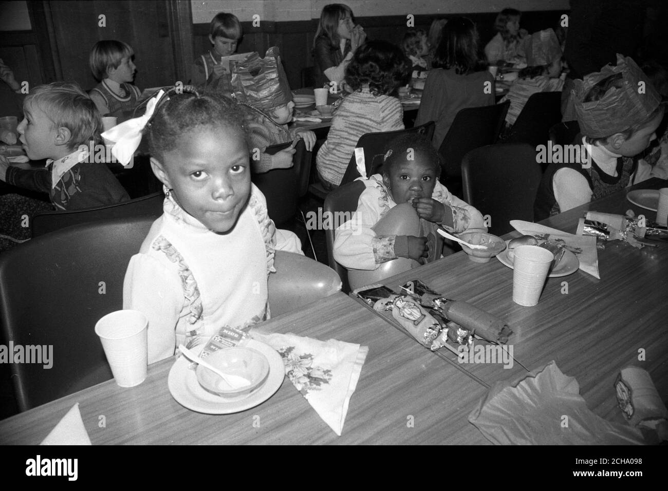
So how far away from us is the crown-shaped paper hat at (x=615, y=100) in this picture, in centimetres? 149.9cm
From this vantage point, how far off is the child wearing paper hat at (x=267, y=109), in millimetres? 2192mm
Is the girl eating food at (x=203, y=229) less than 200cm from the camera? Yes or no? Yes
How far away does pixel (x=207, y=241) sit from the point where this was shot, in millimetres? 1090mm
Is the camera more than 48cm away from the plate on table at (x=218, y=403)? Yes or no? Yes
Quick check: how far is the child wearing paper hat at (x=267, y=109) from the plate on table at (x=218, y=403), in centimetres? 146.6cm
